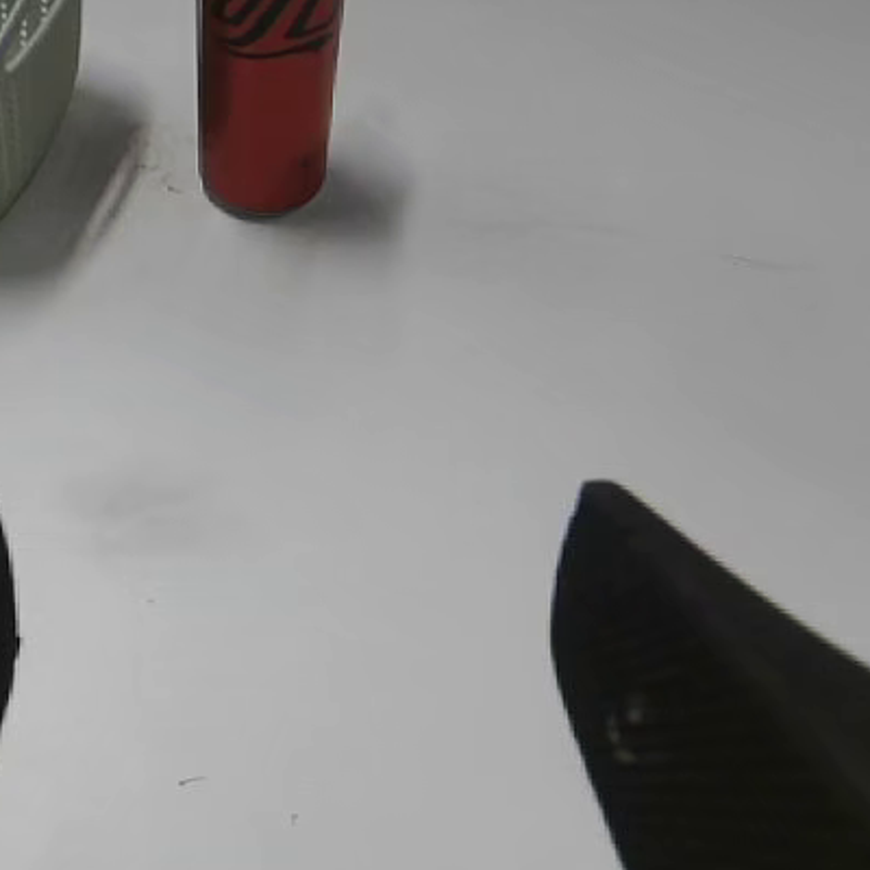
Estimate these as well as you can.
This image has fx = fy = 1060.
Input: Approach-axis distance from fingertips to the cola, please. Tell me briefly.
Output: 11.5 inches along the approach axis.
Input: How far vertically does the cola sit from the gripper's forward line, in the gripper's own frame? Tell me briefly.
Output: Roughly 0.7 inches up.
